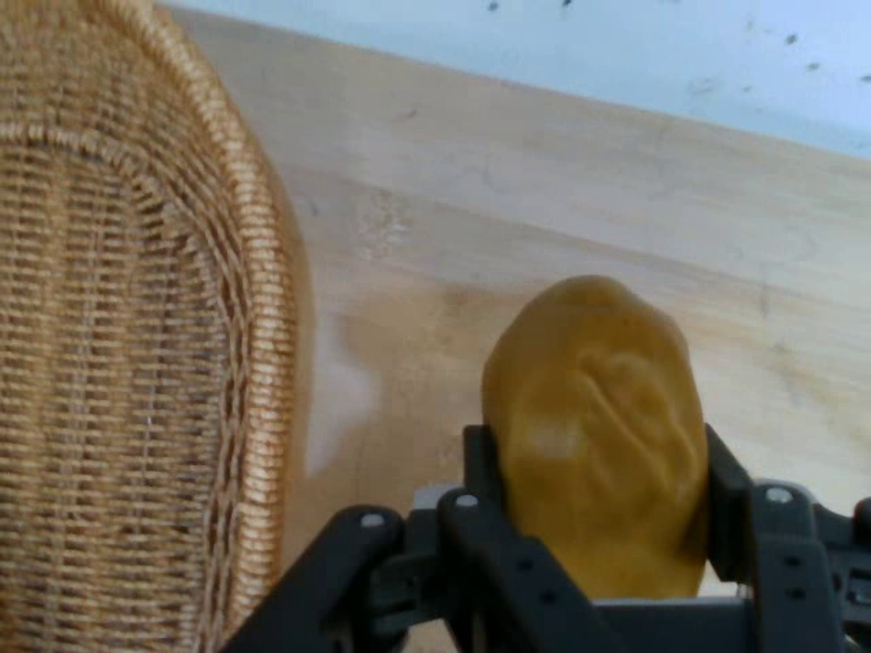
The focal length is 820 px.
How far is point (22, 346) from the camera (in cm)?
28.9
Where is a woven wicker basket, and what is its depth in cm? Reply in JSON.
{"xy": [151, 342], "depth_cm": 28.3}
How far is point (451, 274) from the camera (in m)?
0.275
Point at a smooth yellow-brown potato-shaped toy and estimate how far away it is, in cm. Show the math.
Location: (598, 436)
Endpoints: (494, 437), (705, 437)
Size in pixels = 705 - 494 = 211 px
True size ≈ 4.0 cm
Depth = focal length * true size / size in pixels = 820 * 4.0 / 211 = 15.5 cm
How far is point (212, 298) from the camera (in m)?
0.279
